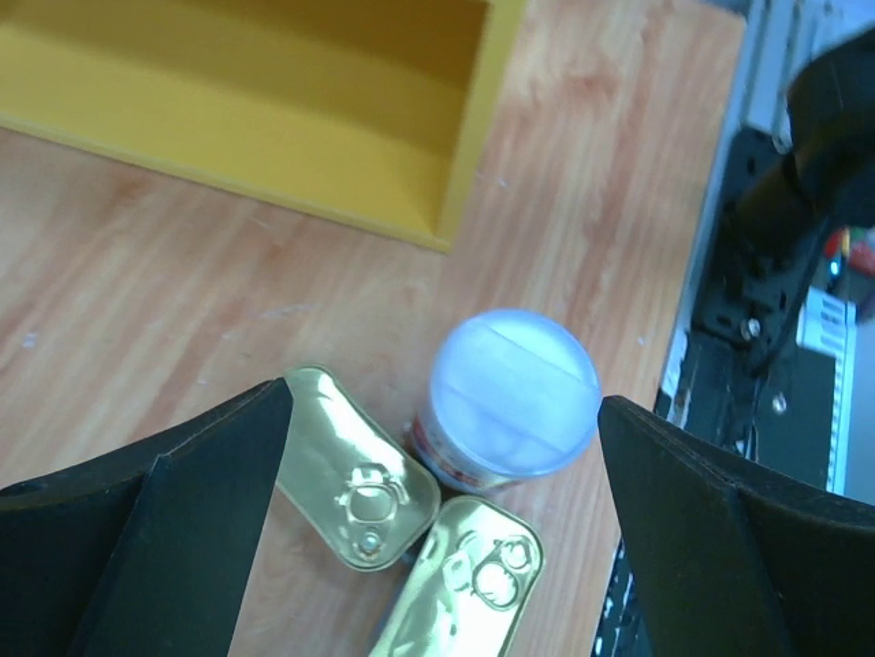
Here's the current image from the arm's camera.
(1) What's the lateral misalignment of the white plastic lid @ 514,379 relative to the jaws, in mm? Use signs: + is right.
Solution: 26
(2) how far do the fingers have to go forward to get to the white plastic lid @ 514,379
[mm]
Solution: 35
